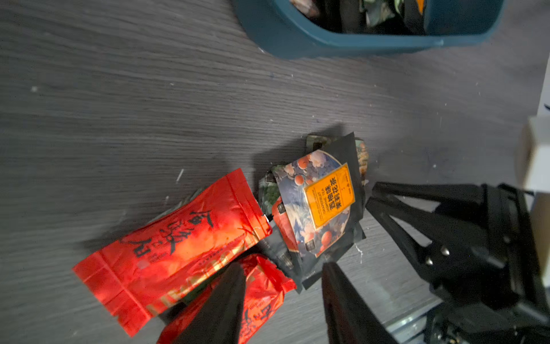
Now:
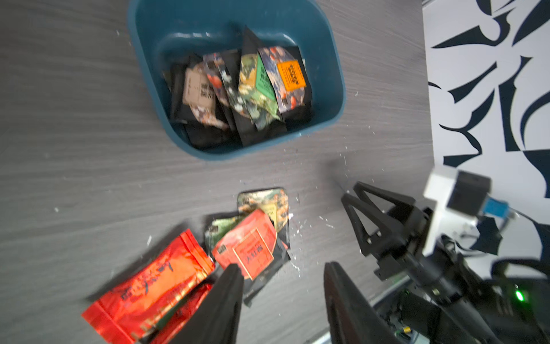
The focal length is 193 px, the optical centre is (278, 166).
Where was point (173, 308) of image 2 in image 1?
[208, 280]
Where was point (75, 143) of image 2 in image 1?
out of view
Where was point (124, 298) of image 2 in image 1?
[139, 255]
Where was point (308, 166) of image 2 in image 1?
[399, 118]
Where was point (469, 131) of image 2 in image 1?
out of view
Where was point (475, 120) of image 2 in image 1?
out of view
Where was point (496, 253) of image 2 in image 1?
out of view
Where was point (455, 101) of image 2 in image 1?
out of view
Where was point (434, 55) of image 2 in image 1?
out of view
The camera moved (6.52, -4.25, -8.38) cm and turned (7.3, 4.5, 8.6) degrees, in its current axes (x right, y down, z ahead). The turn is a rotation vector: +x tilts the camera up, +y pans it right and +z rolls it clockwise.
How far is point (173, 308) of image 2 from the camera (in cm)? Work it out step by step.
Match in image 1: (208, 280)
Lens distortion: small, but non-square pixels can throw off triangulation
Estimated depth ≈ 21.2 cm
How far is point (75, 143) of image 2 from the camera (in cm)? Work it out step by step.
Match in image 1: out of view, so can't triangulate
Estimated depth ≈ 18.4 cm
